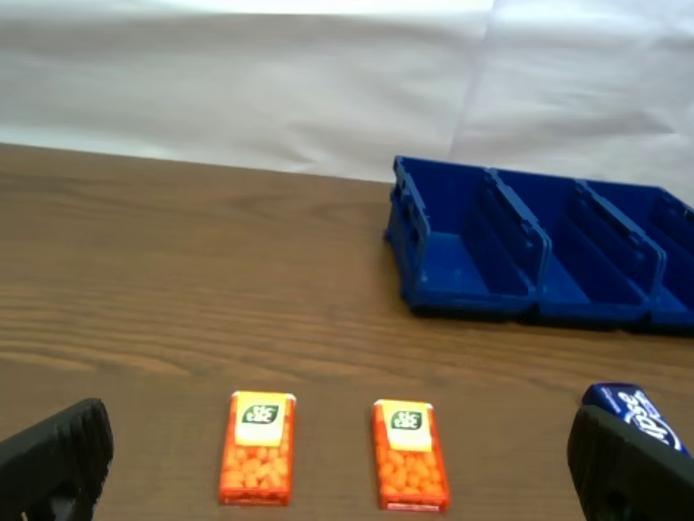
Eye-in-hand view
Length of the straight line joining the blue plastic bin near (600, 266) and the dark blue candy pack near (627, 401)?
About 16.4 cm.
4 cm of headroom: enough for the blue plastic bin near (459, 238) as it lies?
Nope.
